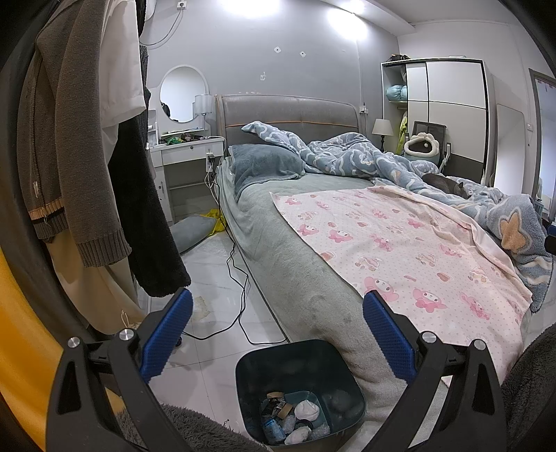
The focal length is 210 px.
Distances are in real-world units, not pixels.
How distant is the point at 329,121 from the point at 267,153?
1.149 m

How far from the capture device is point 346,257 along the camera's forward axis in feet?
1.407

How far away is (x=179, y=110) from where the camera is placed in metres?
1.485

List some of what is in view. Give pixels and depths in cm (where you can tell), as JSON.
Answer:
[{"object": "dark blue trash bin", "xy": [298, 393], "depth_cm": 49.5}, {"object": "black cable", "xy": [244, 290]}, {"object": "bed", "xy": [288, 278], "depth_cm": 54.7}, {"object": "dressing table", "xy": [187, 153], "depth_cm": 140.8}]

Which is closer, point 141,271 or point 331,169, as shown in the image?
point 141,271

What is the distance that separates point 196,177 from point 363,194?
55.98 inches

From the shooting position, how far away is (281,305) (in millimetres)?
611

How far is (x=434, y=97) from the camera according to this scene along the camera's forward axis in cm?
154.4

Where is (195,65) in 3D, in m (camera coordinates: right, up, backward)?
(-0.713, 1.451, -1.366)

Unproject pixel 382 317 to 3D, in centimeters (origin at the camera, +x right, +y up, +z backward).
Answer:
(4.9, -4.1, -8.5)

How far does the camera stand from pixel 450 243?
42.3 centimetres

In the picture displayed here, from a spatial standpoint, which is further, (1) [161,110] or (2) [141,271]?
(1) [161,110]

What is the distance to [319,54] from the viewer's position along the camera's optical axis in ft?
5.595

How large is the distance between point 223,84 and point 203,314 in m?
1.811

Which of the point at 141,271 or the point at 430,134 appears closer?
the point at 141,271

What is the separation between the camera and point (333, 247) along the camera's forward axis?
1.538 ft

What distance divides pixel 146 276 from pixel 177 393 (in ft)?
1.319

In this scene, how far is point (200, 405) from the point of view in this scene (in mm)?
460
